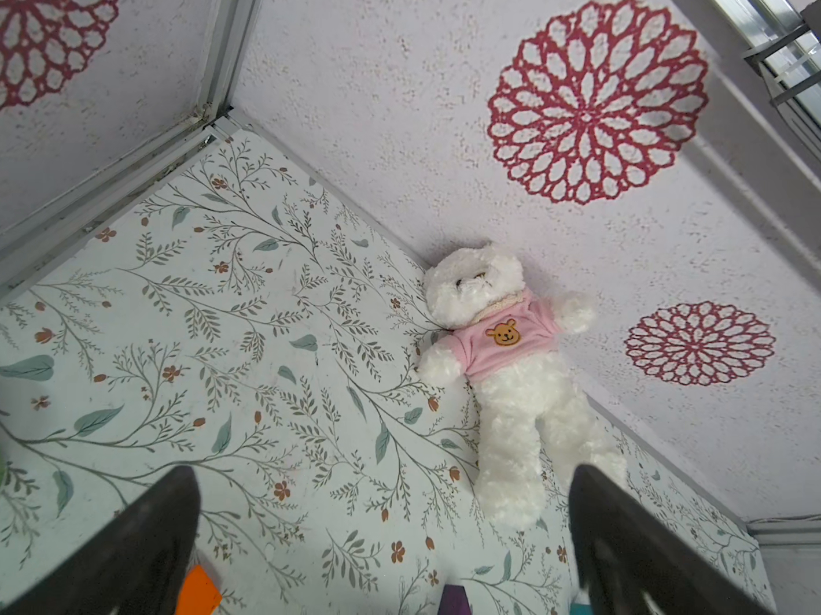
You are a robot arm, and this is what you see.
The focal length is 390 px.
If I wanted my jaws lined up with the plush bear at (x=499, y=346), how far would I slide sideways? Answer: About 5.1 in to the right, I think.
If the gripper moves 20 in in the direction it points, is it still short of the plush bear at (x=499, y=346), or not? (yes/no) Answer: No
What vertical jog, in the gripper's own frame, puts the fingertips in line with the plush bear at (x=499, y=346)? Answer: Move the gripper 8.0 in down.
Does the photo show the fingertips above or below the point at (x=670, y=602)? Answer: In the photo, the fingertips are above the point at (x=670, y=602).
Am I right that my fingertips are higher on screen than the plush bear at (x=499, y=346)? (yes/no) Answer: No.
